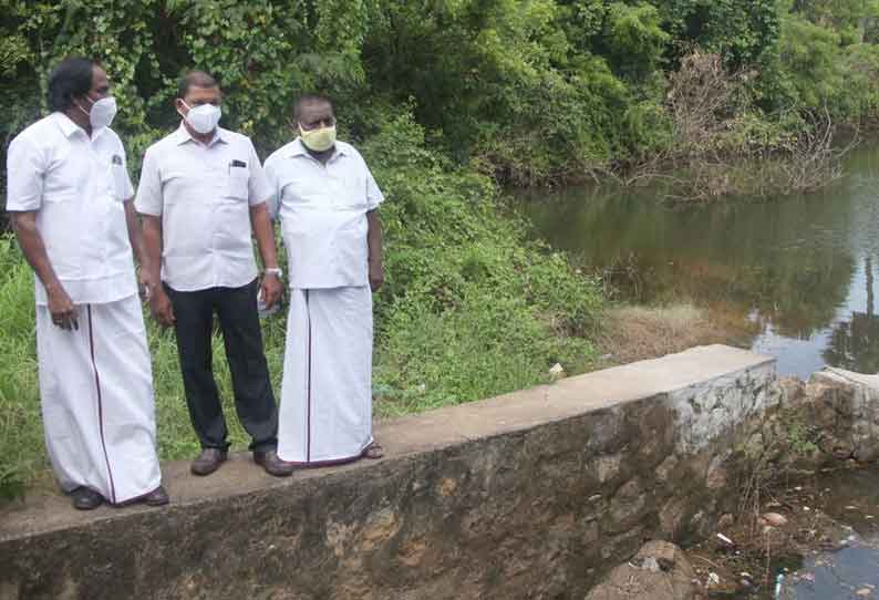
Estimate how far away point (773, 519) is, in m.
6.00
